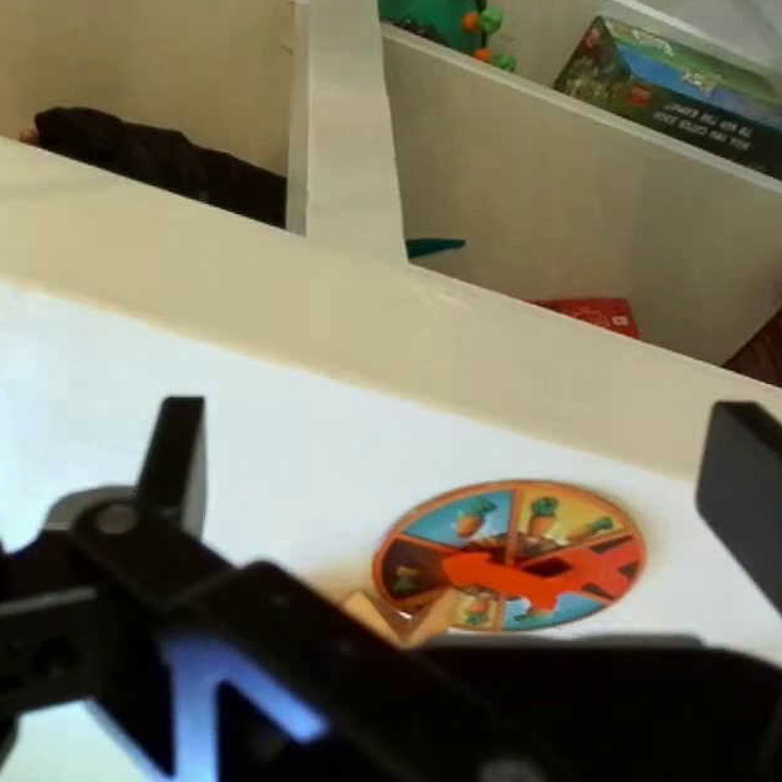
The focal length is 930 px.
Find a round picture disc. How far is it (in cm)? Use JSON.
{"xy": [524, 547], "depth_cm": 32.6}
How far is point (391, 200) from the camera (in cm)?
40.8
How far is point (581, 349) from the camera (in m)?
0.34
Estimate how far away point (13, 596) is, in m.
0.11
